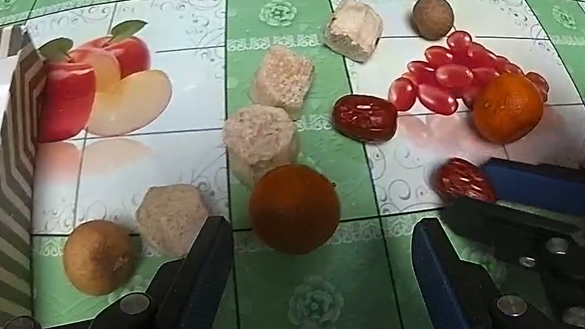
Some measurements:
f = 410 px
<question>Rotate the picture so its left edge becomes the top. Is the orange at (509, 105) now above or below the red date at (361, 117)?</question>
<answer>Below.</answer>
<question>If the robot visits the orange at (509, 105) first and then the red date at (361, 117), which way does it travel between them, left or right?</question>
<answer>Left.</answer>
